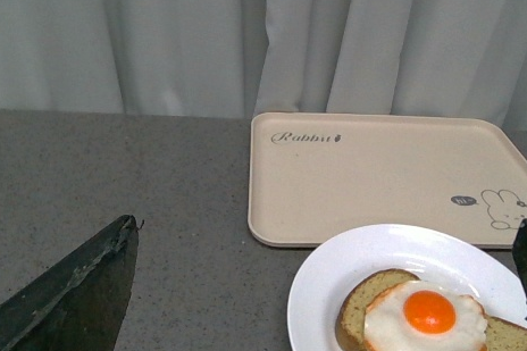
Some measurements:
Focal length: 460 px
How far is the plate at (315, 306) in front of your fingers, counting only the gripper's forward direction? Roughly 18.9 centimeters
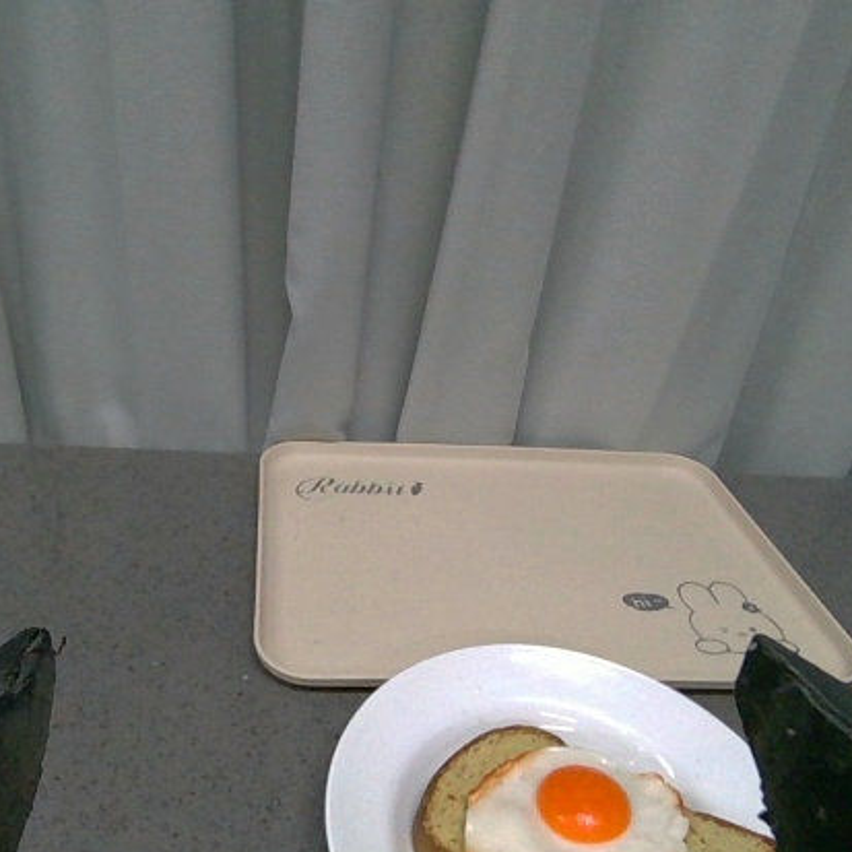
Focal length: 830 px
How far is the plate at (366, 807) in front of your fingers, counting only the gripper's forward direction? Roughly 17.9 centimeters
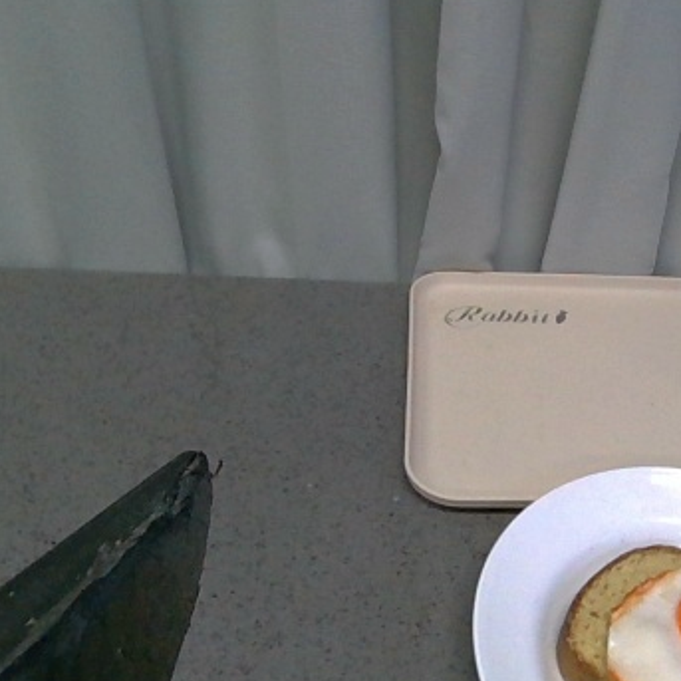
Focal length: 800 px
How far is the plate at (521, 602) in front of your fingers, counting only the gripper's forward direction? Roughly 19.3 centimeters
